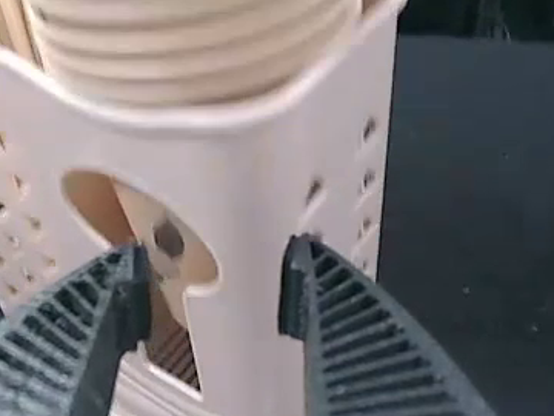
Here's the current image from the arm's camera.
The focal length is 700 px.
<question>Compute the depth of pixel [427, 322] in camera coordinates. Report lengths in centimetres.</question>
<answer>27.7 centimetres</answer>
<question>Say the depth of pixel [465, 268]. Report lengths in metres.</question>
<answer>0.294 metres</answer>
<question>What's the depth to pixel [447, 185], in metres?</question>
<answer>0.325 metres</answer>
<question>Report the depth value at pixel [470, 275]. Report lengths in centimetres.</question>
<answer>29.2 centimetres</answer>
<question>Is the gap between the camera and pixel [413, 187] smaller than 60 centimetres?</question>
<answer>yes</answer>
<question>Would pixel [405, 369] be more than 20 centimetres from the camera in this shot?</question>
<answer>no</answer>
